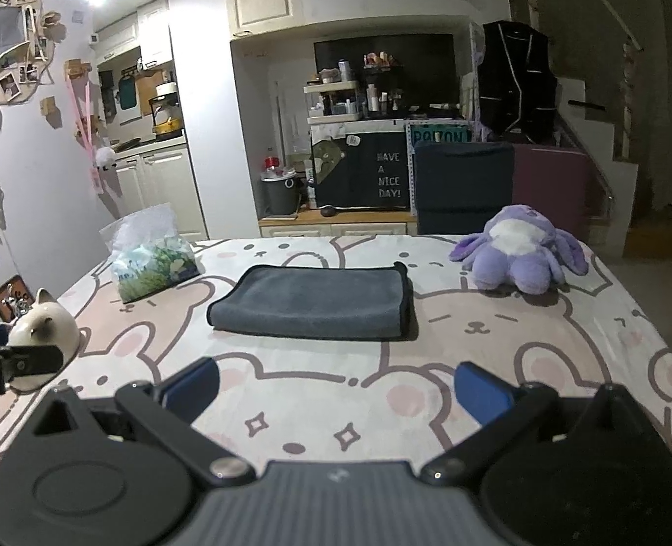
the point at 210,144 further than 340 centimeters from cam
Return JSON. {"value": false}
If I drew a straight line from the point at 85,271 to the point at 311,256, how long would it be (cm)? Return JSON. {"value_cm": 89.4}
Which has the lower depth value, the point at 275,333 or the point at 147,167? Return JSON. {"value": "point at 275,333"}
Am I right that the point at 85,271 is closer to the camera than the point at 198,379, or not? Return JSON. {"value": false}
